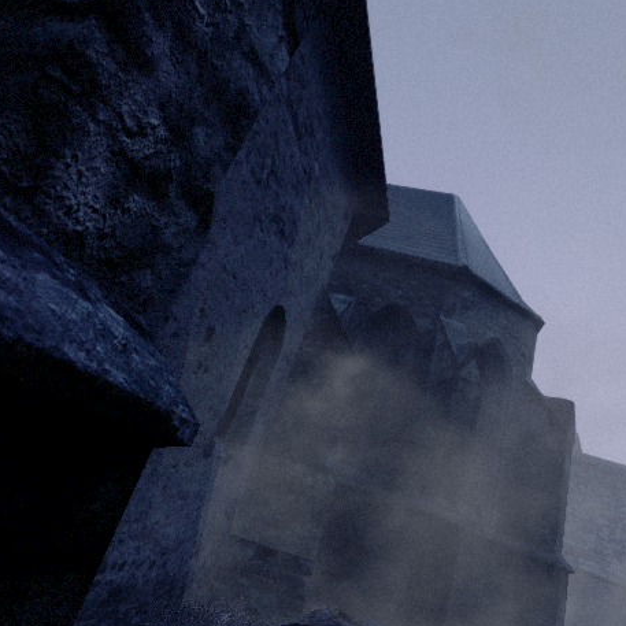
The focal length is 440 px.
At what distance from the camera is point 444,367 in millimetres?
8635

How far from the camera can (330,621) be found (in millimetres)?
5655

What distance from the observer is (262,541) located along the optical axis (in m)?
6.55

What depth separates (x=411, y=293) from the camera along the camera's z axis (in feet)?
34.0

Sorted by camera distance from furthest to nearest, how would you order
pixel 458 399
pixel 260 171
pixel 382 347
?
pixel 382 347 > pixel 458 399 > pixel 260 171

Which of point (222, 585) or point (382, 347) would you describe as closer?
point (222, 585)

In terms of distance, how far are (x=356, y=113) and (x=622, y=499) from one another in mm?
25868

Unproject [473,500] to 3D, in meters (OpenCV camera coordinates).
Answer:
(3.41, 3.93, 9.53)

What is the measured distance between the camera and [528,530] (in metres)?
9.07

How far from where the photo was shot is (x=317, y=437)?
706 centimetres

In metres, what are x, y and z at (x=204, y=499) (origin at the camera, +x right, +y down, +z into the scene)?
(-1.29, 2.21, 5.49)

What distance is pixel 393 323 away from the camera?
10407 millimetres

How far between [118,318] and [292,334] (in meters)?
5.95

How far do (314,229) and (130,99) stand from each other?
19.2 ft

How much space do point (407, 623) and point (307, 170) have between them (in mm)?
6623

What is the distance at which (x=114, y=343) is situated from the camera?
3.01 ft

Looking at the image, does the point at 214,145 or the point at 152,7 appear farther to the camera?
the point at 214,145

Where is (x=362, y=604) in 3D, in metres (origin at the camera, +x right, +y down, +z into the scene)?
(0.83, 4.79, 7.65)

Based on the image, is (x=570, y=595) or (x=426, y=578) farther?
(x=570, y=595)

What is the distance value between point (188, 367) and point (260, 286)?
1503 millimetres

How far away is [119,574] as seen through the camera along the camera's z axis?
4.23 metres

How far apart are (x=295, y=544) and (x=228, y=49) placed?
6688mm

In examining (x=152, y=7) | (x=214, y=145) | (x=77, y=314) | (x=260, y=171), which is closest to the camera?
(x=77, y=314)
